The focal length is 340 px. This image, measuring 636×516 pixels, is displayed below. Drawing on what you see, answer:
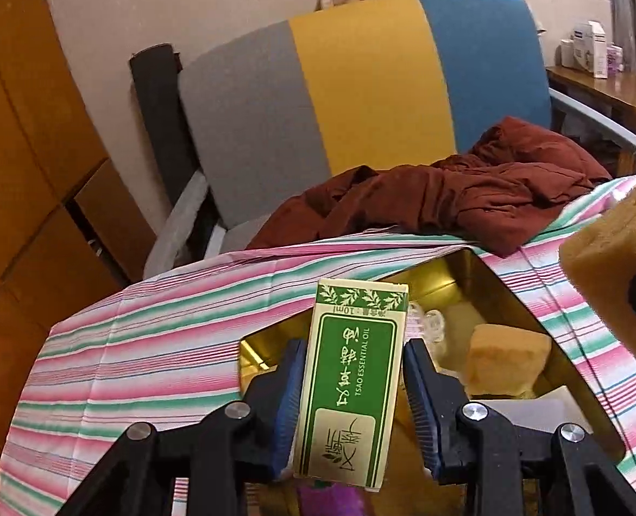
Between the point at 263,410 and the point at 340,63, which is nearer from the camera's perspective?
the point at 263,410

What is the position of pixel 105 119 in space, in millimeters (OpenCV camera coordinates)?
(-896, -561, 1084)

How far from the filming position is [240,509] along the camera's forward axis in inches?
2.06

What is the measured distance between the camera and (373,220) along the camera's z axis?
0.484 m

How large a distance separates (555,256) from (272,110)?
31.34 inches

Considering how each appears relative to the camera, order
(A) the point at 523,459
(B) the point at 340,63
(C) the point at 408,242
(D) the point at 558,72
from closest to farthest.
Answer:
(A) the point at 523,459
(C) the point at 408,242
(B) the point at 340,63
(D) the point at 558,72

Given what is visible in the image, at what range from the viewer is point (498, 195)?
398 mm

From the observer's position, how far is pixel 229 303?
47.6 centimetres

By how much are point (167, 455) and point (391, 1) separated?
1061 mm

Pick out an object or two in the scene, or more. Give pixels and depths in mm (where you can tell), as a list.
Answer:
- rust-red cloth (464, 200): 396 mm
- striped tablecloth (138, 357): 452 mm
- green essential-oil box (352, 384): 99 mm
- wooden side table (627, 97)
- striped armchair (371, 81): 809 mm
- gold tin (436, 276): 353 mm

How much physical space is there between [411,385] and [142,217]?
5.008 feet

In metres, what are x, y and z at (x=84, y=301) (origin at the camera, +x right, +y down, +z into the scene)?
(-0.779, 0.142, 0.901)

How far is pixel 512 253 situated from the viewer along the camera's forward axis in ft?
1.232

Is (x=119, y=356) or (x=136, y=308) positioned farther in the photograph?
(x=136, y=308)

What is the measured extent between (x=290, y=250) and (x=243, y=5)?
0.947 metres

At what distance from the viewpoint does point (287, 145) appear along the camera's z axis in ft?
2.991

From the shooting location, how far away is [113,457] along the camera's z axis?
5.8 cm

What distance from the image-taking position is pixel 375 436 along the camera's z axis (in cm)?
9.3
